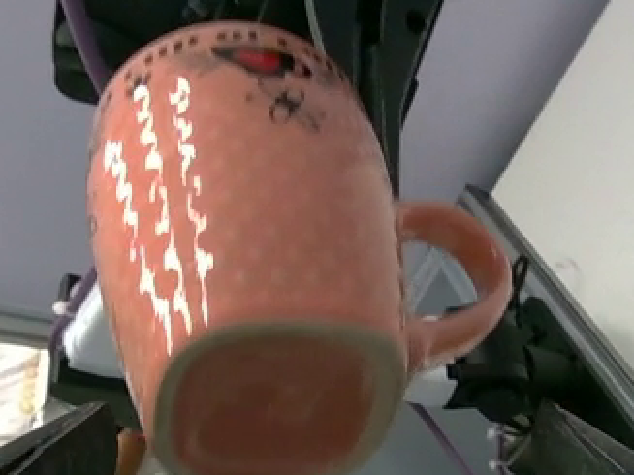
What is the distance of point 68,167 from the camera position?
758mm

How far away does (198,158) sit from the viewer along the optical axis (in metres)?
0.140

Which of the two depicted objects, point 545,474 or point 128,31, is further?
point 128,31

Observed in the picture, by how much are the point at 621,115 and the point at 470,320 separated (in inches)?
24.73

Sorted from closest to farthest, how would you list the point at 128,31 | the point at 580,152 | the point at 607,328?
the point at 128,31 → the point at 607,328 → the point at 580,152

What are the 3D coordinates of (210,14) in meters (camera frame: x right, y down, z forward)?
(-0.040, -0.084, 0.304)

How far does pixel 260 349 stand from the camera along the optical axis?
11.9 cm

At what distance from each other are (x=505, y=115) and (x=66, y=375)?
0.564 m

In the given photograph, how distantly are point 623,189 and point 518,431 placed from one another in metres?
0.242

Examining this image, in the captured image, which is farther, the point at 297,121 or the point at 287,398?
the point at 297,121

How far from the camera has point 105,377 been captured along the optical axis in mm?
531

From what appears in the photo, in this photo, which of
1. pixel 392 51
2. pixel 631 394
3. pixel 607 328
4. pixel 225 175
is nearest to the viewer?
pixel 225 175

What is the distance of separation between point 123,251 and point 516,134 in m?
0.802

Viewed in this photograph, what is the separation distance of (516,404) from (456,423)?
20.5cm

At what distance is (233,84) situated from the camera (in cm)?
15.5

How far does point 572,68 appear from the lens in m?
0.800

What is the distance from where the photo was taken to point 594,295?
69.3 cm

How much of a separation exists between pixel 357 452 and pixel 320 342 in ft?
0.100

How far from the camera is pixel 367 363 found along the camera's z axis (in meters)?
0.124

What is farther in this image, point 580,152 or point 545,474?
point 580,152

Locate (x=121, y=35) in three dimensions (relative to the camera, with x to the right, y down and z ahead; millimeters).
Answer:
(-78, -79, 316)

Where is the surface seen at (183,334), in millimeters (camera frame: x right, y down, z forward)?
(-21, 15, 118)

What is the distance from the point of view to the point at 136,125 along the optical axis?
0.153 meters
